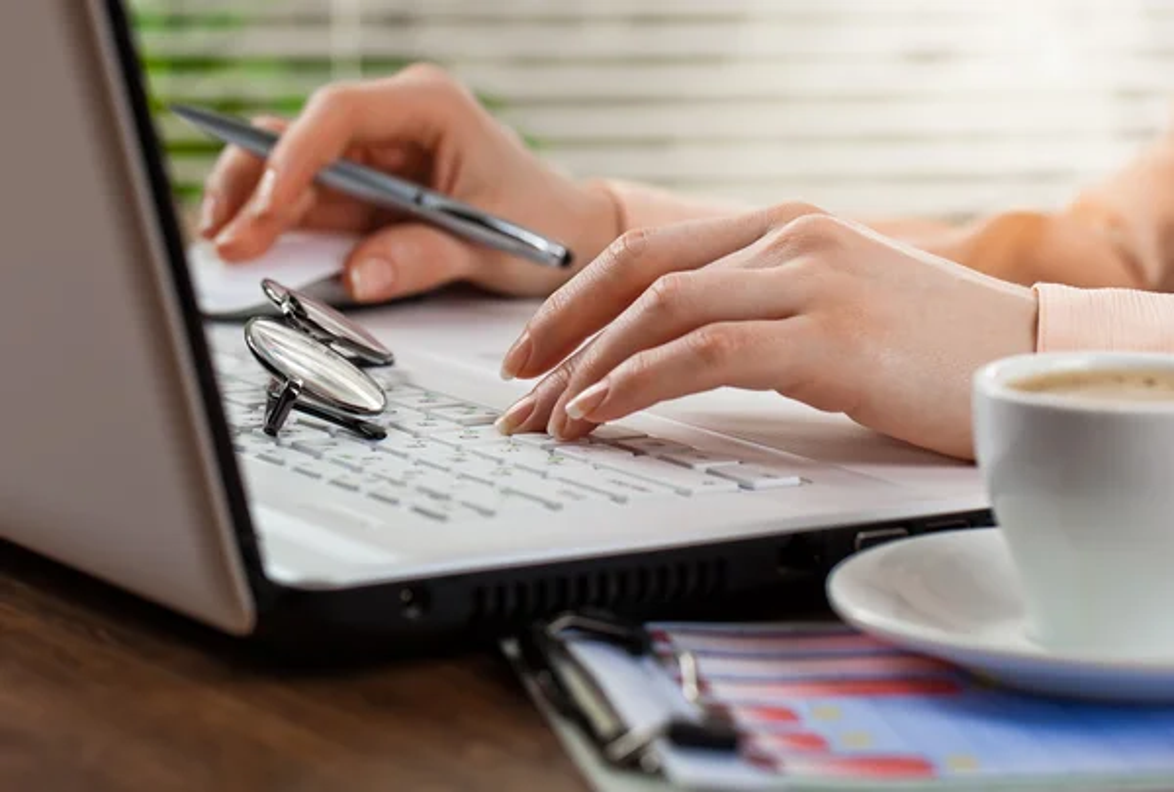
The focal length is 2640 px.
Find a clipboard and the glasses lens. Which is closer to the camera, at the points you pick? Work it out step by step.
Clipboard: pixel (597, 701), depth: about 64.4 cm
Glasses lens: pixel (314, 366), depth: about 82.6 cm
Comparison: 64.4 < 82.6
Closer to the camera: clipboard
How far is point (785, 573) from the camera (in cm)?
72.1
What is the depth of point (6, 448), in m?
0.721
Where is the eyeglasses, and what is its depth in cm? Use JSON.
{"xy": [317, 364], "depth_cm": 82.7}
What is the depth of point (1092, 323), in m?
0.860
